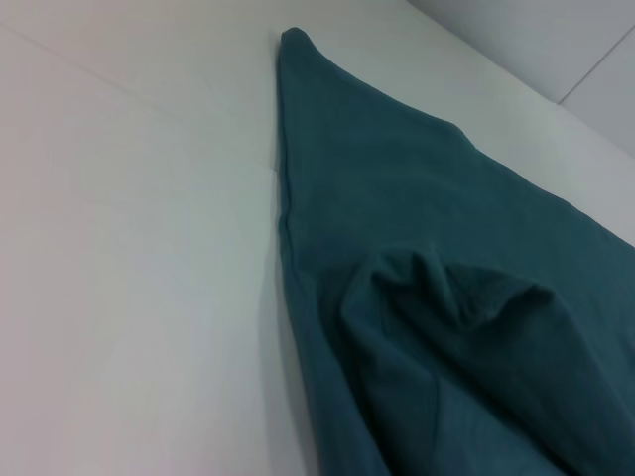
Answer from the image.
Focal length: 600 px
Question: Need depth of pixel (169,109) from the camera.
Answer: Estimated at 0.316 m.

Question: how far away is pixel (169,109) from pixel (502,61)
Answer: Best guess: 0.689 m.

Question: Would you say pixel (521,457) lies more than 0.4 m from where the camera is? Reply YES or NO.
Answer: NO

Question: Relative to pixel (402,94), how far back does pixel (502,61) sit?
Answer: Depth difference is 0.329 m.

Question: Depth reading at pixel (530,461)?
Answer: Around 0.285 m.

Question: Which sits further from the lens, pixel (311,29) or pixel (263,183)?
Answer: The more distant is pixel (311,29).

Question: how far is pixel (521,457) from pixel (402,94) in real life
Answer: Around 0.355 m.

